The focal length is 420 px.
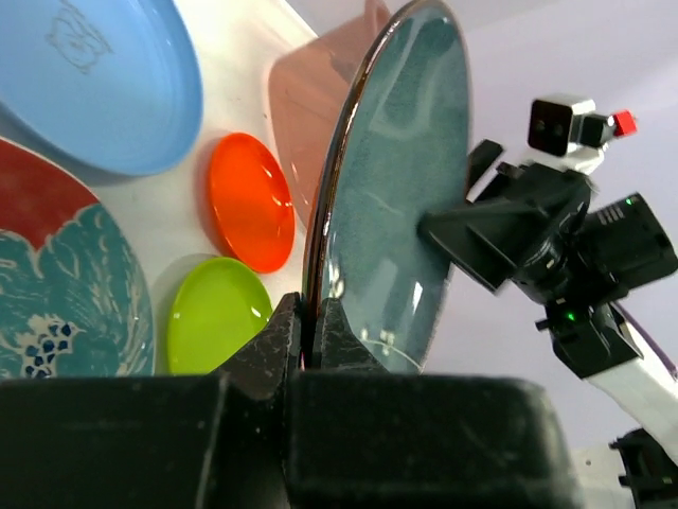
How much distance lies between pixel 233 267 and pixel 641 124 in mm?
780

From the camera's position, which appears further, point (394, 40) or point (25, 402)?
point (394, 40)

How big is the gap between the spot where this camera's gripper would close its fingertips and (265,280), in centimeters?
32.0

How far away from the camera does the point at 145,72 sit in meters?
0.340

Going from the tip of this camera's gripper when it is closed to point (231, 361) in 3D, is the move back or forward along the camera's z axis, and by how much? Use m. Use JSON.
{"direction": "back", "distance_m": 0.062}

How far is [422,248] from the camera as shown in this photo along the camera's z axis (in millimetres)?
253

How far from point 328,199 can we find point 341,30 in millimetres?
432

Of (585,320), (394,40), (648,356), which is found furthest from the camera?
(648,356)

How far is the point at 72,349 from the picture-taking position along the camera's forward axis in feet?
0.806

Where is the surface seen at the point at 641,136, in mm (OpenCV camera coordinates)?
(560, -220, 741)

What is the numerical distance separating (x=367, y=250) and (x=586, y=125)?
0.224 metres

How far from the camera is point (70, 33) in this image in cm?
28.4

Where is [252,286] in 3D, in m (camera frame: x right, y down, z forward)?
(-0.078, 0.028, 0.417)

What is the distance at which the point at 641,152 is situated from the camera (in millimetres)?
742

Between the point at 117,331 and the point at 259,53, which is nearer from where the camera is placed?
the point at 117,331

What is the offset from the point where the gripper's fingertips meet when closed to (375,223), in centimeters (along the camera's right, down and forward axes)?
(2.7, -3.4, 5.0)

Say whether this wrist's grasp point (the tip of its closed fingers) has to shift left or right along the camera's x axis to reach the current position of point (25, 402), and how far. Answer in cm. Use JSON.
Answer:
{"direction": "left", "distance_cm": 1.9}

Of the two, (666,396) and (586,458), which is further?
(586,458)

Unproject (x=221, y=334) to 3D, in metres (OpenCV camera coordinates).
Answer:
(-0.098, 0.069, 0.375)

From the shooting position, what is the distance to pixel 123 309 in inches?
10.78

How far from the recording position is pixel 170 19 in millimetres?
355

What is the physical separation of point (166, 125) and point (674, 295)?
81.0 centimetres

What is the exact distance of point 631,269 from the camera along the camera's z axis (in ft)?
1.051

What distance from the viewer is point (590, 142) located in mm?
309

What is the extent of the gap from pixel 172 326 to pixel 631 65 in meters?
0.887

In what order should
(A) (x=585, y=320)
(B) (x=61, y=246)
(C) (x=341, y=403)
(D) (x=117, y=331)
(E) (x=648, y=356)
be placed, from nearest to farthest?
(C) (x=341, y=403)
(B) (x=61, y=246)
(D) (x=117, y=331)
(A) (x=585, y=320)
(E) (x=648, y=356)

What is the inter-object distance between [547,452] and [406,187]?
195mm
